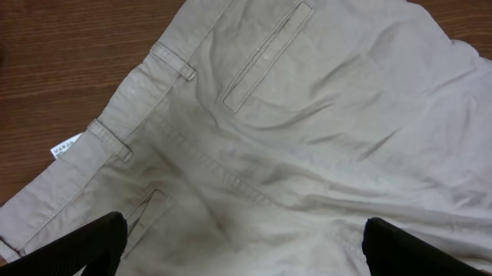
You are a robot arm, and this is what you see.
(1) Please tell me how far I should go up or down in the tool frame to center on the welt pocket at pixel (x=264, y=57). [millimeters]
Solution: 31 up
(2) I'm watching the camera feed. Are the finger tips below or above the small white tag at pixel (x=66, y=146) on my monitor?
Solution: below
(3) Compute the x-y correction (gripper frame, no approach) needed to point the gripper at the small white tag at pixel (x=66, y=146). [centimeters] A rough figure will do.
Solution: 19 to the left, 5 down
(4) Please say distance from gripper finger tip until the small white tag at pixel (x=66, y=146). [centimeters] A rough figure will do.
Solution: 25
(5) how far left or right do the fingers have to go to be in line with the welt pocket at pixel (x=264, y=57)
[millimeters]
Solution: 21 to the right
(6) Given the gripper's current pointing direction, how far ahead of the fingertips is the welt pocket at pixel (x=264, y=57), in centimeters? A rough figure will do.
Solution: 23
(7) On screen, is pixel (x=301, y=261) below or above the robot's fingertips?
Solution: below
